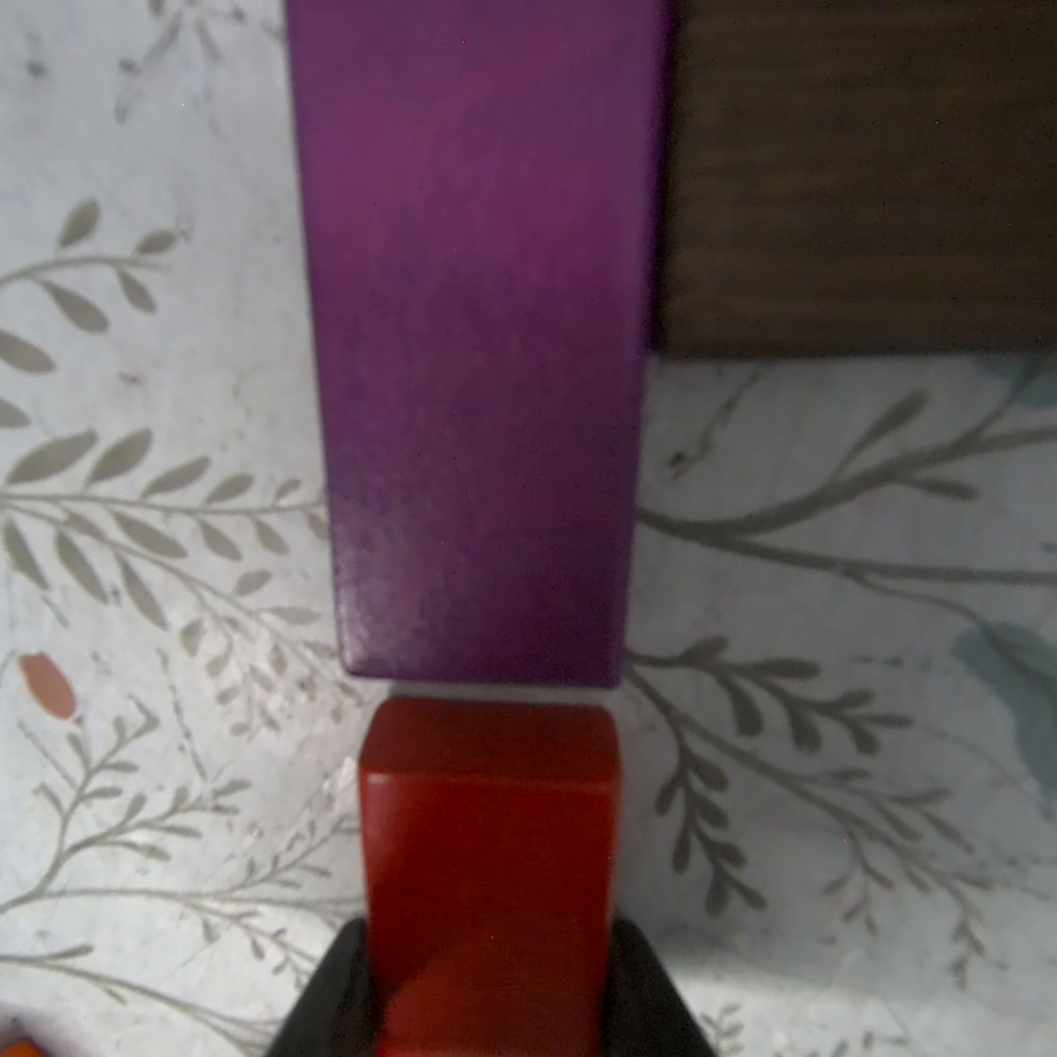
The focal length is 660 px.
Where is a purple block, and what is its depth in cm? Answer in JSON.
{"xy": [476, 112], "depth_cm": 5.0}
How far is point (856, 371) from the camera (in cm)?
6.7
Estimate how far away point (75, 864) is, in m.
0.098
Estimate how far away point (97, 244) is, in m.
0.069
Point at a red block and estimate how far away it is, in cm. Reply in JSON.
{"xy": [489, 780], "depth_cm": 7.1}
